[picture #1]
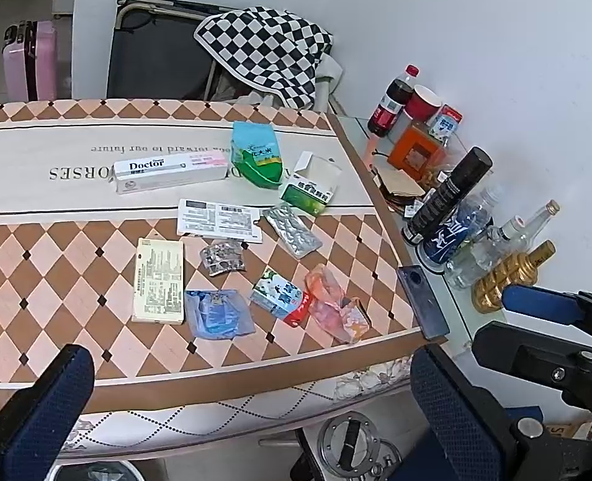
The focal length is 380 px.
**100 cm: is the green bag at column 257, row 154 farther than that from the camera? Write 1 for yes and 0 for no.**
0

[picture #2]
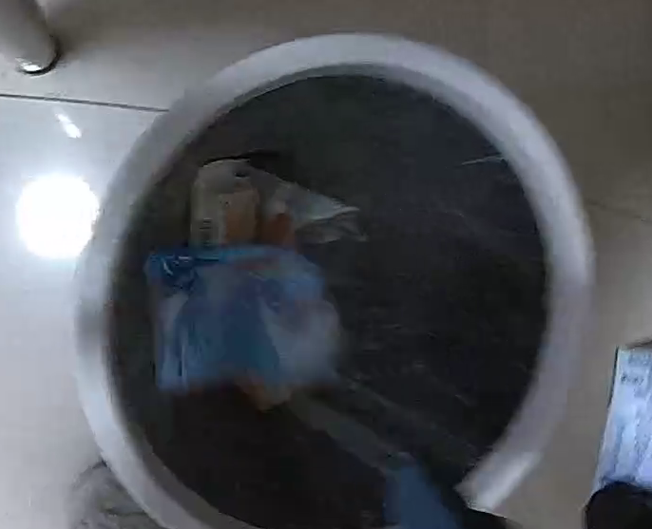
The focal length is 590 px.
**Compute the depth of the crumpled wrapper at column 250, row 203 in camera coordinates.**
41.5 cm

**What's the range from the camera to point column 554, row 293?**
29.4 cm

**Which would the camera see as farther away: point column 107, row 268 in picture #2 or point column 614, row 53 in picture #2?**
point column 614, row 53 in picture #2

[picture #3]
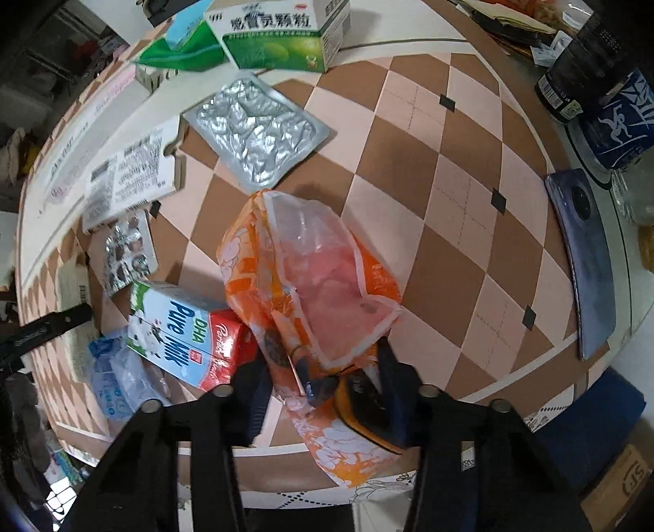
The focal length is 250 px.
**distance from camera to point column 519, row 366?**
13.6 cm

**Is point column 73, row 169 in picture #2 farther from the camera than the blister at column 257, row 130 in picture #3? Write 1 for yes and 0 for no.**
1

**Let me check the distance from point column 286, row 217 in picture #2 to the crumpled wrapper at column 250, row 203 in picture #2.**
4.4 cm

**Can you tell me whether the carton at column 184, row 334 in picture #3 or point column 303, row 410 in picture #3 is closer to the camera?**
point column 303, row 410 in picture #3

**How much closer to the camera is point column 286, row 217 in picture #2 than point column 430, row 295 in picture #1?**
28.6 cm

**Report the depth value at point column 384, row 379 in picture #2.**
38.1 cm

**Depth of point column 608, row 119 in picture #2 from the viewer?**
61.4 cm

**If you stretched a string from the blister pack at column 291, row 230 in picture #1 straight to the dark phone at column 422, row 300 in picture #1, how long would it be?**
29.5 cm

